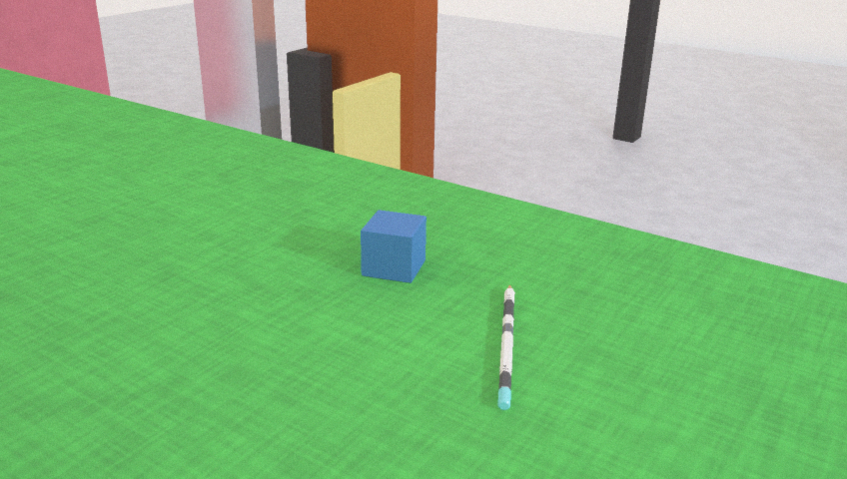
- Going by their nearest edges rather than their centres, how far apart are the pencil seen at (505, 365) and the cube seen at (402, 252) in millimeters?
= 72
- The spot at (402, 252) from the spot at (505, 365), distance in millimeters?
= 139
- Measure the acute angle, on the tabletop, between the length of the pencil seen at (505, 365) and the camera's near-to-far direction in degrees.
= 7
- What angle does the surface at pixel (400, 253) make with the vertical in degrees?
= 0
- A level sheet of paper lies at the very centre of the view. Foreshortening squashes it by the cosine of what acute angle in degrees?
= 65
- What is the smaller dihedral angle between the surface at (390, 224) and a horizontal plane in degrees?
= 0
